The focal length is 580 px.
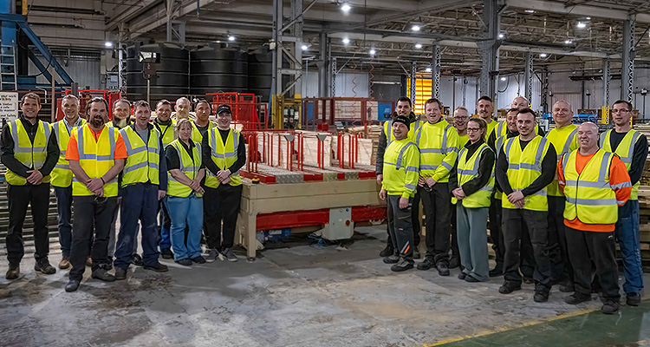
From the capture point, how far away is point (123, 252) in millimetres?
6828

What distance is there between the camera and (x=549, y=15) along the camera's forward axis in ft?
88.8

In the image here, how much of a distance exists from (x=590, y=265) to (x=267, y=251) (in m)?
4.30

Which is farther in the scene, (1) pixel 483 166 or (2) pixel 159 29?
(2) pixel 159 29

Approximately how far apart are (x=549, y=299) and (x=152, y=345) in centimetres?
409

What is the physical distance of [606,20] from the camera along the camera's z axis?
26891 mm

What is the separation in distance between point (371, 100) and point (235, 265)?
54.8ft

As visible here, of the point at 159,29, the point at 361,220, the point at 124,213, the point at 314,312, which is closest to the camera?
the point at 314,312

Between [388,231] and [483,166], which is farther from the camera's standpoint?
[388,231]

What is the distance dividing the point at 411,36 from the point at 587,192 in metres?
23.4

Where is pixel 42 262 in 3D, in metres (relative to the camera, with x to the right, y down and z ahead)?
(-3.41, 1.07, 6.99)

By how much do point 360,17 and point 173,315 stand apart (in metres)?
22.7

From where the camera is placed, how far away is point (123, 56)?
31000 millimetres

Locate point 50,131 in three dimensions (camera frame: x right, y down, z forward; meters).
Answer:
(-3.21, -0.49, 6.77)

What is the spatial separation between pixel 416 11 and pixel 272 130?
14748mm

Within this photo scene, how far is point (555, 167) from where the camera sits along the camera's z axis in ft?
19.7

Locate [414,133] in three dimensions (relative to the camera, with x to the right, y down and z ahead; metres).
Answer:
(1.16, -0.52, 7.50)

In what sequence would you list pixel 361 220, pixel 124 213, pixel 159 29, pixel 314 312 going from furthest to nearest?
pixel 159 29 > pixel 361 220 > pixel 124 213 > pixel 314 312

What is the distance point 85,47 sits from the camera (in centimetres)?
3203

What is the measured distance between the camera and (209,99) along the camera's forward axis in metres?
18.0

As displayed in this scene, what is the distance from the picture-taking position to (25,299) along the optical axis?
5980 millimetres

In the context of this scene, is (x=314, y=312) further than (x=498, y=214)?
No

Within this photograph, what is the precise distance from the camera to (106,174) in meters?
6.29
